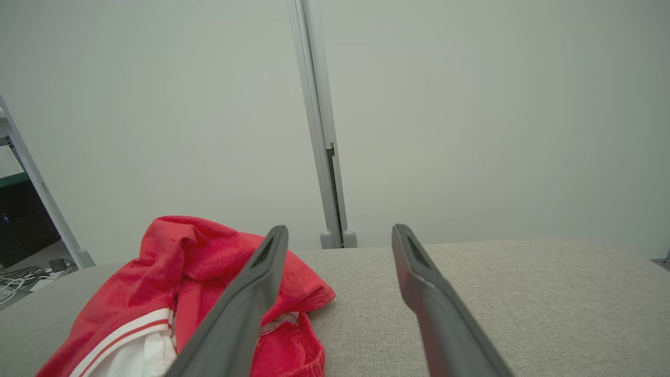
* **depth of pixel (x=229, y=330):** 61 millimeters
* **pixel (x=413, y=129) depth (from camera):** 629 millimeters
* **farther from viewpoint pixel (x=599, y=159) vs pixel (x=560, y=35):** Pixel (x=599, y=159)
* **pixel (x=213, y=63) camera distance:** 630 millimeters
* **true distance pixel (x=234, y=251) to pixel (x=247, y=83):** 566 millimeters
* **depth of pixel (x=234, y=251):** 215 millimeters
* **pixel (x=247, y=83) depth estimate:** 639 millimeters
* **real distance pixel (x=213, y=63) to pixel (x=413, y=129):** 519 millimeters
